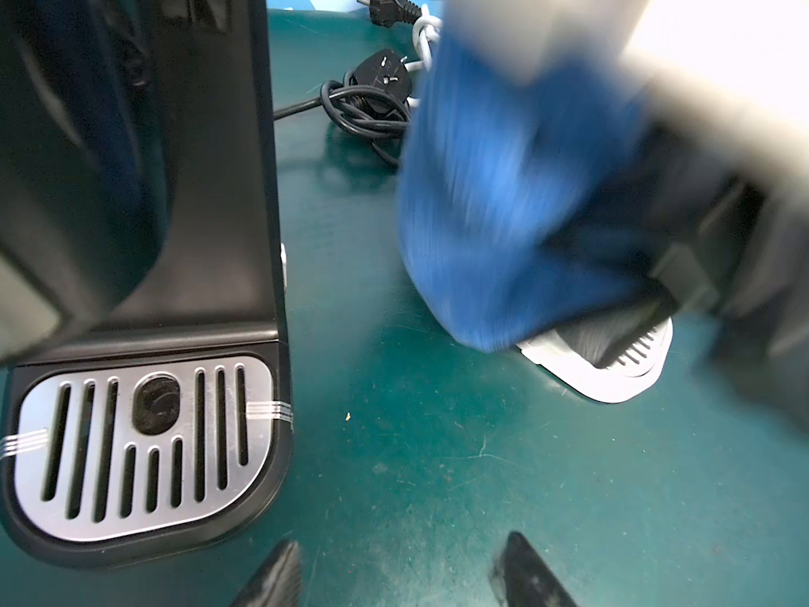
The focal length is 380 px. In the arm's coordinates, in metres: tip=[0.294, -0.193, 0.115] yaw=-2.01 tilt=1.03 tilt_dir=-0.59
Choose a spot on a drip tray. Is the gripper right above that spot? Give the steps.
Drip tray: at (143, 451)
Going straight down, the gripper lands at: (348, 536)
Offset right in the picture ≈ -0.092 m
Offset up in the picture ≈ 0.029 m
Picture right, in the arm's axes = (cos(yaw), sin(yaw)) = (cos(-2.01), sin(-2.01)) = (-0.425, -0.905)
Picture up, in the arm's axes = (-sin(yaw), cos(yaw)) = (0.905, -0.425)
Move = offset right × picture right + offset up × picture up = -0.092 × (-0.425, -0.905) + 0.029 × (0.905, -0.425) = (0.065, 0.071) m
Target = tip + move = (0.294, -0.193) + (0.065, 0.071) = (0.359, -0.122) m
Distance to move = √(0.065² + 0.071²) = 0.096 m
Lined up (within 0.02 m)? 0.096 ≥ 0.02, so no
